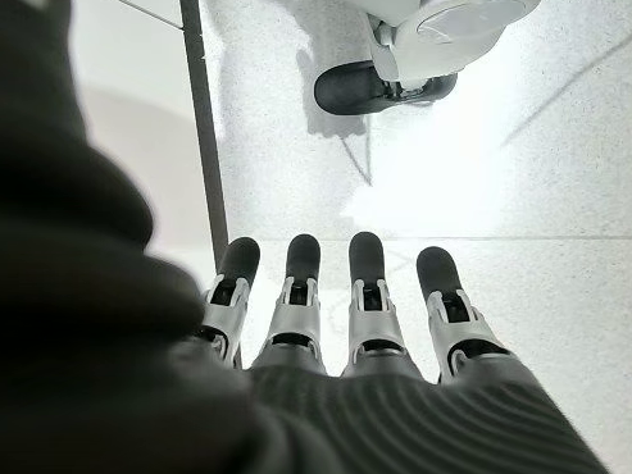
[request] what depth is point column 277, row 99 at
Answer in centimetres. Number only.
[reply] 52.6
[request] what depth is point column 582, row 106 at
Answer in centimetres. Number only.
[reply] 46.0
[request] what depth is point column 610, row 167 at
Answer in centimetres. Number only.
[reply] 46.8
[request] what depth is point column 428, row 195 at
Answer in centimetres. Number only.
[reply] 51.4
